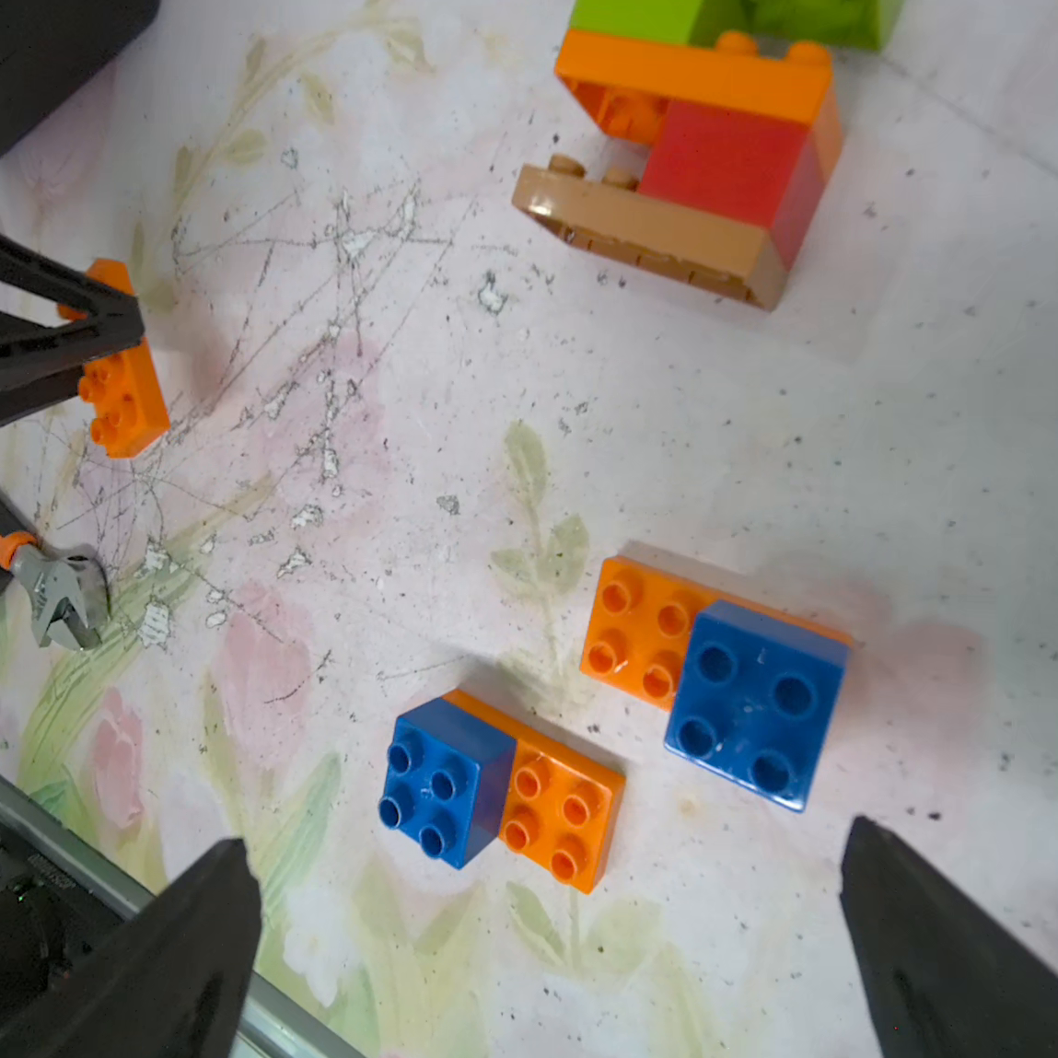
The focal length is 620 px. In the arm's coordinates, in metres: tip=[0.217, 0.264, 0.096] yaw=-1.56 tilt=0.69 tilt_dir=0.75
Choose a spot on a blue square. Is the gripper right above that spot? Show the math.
Blue square: at (760, 683)
Going straight down, the gripper lands at: (665, 757)
Offset right in the picture ≈ 0.021 m
Offset up in the picture ≈ 0.018 m
Picture right, in the arm's axes = (cos(yaw), sin(yaw)) = (cos(-1.56), sin(-1.56)) = (0.011, -1.000)
Picture up, in the arm's axes = (-sin(yaw), cos(yaw)) = (1.000, 0.011)
Move = offset right × picture right + offset up × picture up = 0.021 × (0.011, -1.000) + 0.018 × (1.000, 0.011) = (0.018, -0.021) m
Goal = tip + move = (0.217, 0.264) + (0.018, -0.021) = (0.235, 0.243) m
Length of the move = √(0.018² + (-0.021)²) = 0.028 m
Lined up (within 0.02 m)? 0.028 ≥ 0.02, so no
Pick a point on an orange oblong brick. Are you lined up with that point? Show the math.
Orange oblong brick: at (563, 802)
Going straight down, the gripper lands at: (665, 757)
Offset right in the picture ≈ -0.035 m
Offset up in the picture ≈ -0.024 m
Picture right, in the arm's axes = (cos(yaw), sin(yaw)) = (cos(-1.56), sin(-1.56)) = (0.011, -1.000)
Picture up, in the arm's axes = (-sin(yaw), cos(yaw)) = (1.000, 0.011)
Move = offset right × picture right + offset up × picture up = -0.035 × (0.011, -1.000) + (-0.024) × (1.000, 0.011) = (-0.024, 0.035) m
Goal = tip + move = (0.217, 0.264) + (-0.024, 0.035) = (0.193, 0.299) m
Length of the move = √((-0.024)² + 0.035²) = 0.042 m
Lined up (within 0.02 m)? 0.042 ≥ 0.02, so no
